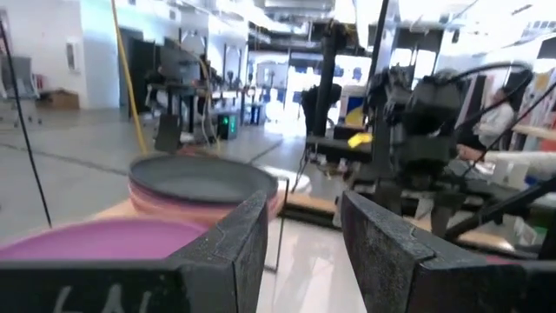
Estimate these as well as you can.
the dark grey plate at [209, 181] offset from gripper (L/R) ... Left by 12 cm.
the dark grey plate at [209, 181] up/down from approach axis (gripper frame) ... Down by 12 cm.
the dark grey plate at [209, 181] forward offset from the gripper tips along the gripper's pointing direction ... 29 cm.
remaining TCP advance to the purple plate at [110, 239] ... 14 cm.
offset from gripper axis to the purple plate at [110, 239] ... Left by 18 cm, then down by 12 cm.
